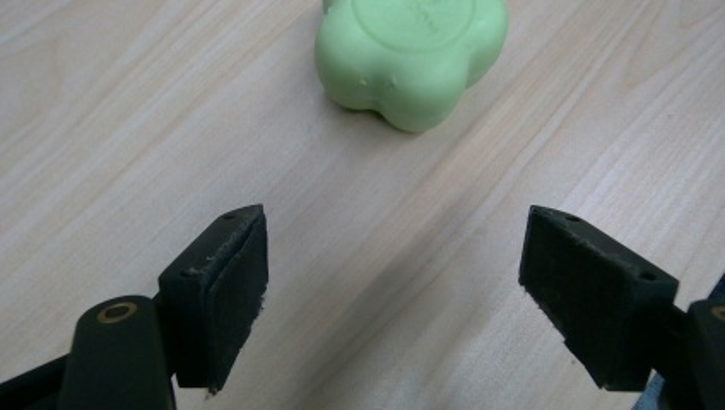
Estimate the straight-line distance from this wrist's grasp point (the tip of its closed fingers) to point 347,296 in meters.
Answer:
0.034

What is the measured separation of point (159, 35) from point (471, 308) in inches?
6.41

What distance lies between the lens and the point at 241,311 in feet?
0.255

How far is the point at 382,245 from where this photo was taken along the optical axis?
136 millimetres

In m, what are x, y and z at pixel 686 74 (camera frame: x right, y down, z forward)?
(0.135, -0.055, 0.154)

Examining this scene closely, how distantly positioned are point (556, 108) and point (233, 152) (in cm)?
12.9

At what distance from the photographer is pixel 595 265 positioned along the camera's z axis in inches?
2.83

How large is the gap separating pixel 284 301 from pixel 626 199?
0.442 feet

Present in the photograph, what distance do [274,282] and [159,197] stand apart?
54mm

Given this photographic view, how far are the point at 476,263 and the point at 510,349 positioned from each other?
3.2 centimetres

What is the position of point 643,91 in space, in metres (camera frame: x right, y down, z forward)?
(0.116, -0.047, 0.151)

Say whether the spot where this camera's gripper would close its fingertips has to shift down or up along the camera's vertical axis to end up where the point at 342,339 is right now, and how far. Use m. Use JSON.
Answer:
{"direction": "down", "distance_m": 0.039}

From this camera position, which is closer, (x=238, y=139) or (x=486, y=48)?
(x=486, y=48)

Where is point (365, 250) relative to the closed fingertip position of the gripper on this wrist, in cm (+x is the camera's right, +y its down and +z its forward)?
(-0.9, 0.9, 2.2)

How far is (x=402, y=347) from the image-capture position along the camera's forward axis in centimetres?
12.9

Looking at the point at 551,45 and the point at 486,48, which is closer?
the point at 486,48

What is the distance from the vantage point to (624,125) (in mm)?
148

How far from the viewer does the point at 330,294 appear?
132 millimetres

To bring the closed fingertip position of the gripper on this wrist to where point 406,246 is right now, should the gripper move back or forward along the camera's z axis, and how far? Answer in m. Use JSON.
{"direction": "forward", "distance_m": 0.022}

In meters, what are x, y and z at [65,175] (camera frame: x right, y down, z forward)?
(-0.111, -0.011, 0.138)

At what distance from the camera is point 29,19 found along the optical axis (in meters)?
0.151

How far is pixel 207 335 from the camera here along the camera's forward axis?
0.066 meters

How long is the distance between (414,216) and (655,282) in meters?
0.082

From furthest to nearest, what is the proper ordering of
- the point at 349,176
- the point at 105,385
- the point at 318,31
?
the point at 349,176
the point at 318,31
the point at 105,385

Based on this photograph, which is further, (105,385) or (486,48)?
(486,48)

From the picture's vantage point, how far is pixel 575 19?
0.515 feet

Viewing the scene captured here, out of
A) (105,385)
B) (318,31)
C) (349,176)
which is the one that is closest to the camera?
(105,385)
